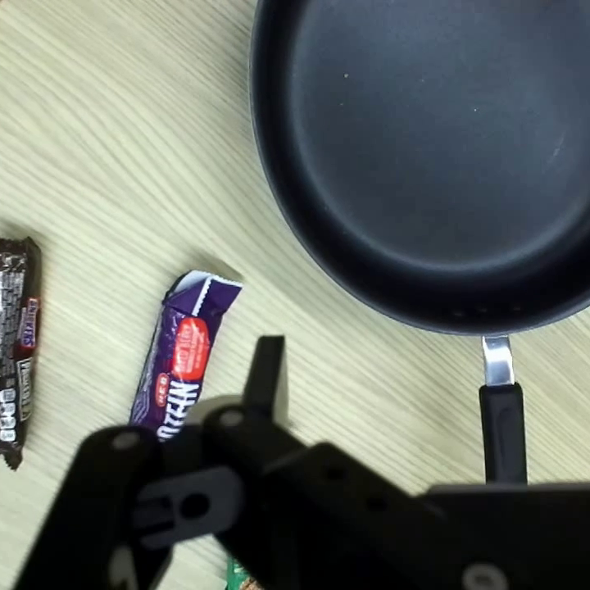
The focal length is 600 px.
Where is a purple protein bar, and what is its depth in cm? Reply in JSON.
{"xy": [201, 296], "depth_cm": 35.1}
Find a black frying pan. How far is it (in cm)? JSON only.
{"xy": [484, 129], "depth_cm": 38.7}
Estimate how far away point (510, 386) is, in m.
0.357
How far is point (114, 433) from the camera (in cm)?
10.9
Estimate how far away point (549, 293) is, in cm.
37.8
